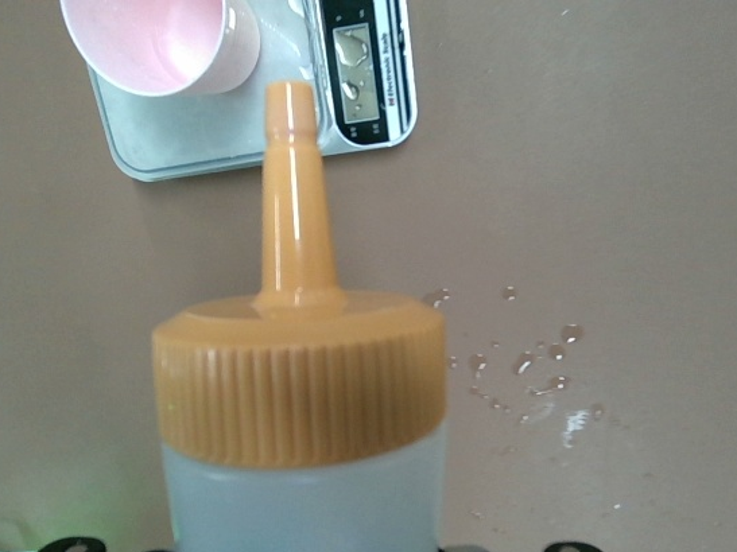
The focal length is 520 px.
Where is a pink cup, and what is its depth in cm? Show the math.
Position in the image: (155, 47)
Opposite edges: (78, 48), (259, 48)
Span in pixels = 259 - 78 = 181 px
Actual span: about 9.6 cm
Distance from the camera = focal length * actual span / span in pixels = 520 * 9.6 / 181 = 27.6 cm
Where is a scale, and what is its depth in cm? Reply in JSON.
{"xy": [344, 46], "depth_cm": 31.7}
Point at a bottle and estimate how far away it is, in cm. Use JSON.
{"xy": [302, 391], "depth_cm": 7.1}
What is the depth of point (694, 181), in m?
0.338
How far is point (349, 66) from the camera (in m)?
0.321
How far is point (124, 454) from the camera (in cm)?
46.1
